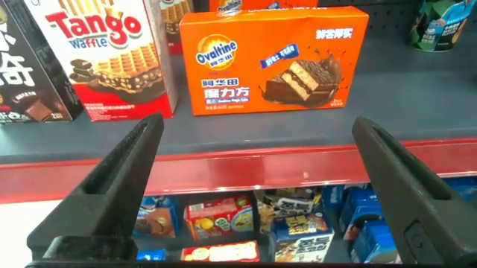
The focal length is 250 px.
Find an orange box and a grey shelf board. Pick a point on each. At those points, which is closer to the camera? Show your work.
Orange box: pixel (277, 67), depth: about 23.1 cm
Grey shelf board: pixel (414, 85), depth: about 32.0 cm
Depths: 23.1 < 32.0
Closer to the camera: orange box
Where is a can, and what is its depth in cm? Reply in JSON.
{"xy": [441, 19], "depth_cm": 38.4}
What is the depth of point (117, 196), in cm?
8.0
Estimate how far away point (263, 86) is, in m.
0.24
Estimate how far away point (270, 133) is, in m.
0.24
